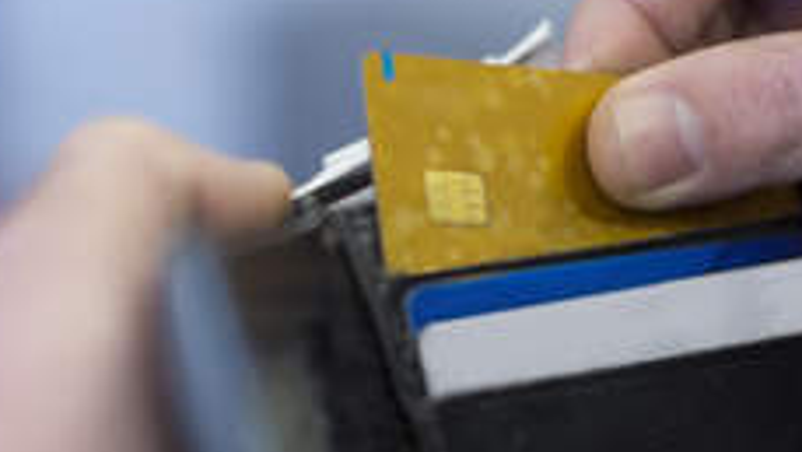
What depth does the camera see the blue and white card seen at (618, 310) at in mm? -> Roughly 432 mm.
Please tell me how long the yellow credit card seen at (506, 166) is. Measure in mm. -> Roughly 86 mm.
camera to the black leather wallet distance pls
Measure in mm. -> Roughly 431 mm.
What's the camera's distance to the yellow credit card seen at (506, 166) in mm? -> Roughly 424 mm.
